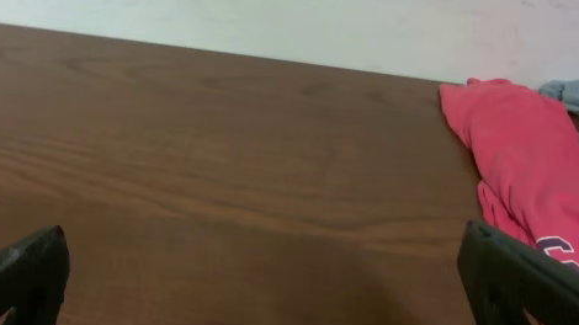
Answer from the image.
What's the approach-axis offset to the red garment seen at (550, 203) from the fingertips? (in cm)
19.5
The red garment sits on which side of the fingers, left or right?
right
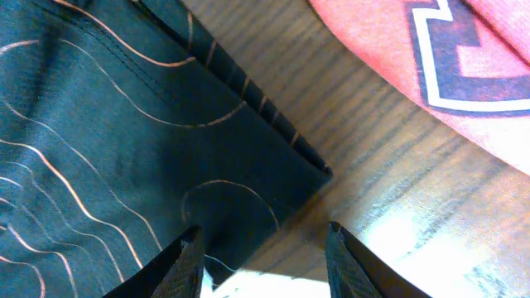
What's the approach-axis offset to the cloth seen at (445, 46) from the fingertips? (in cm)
1.1
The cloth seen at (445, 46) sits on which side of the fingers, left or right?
right
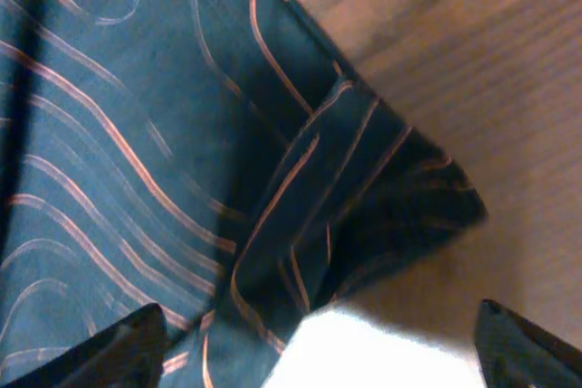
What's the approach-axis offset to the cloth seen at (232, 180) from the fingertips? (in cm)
5.0
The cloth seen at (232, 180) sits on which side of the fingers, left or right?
left
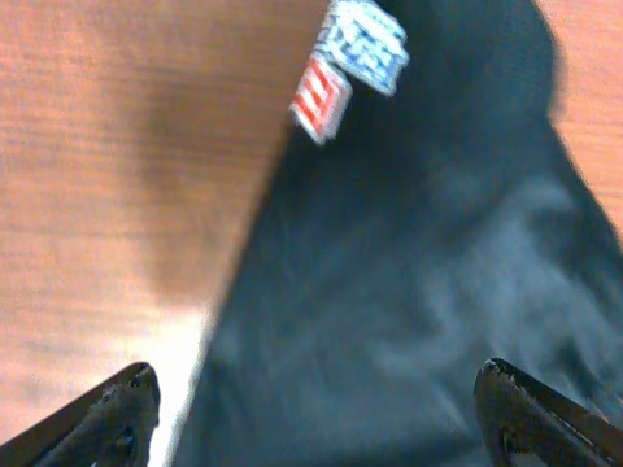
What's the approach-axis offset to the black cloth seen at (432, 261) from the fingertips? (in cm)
7.8
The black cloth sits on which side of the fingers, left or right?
right
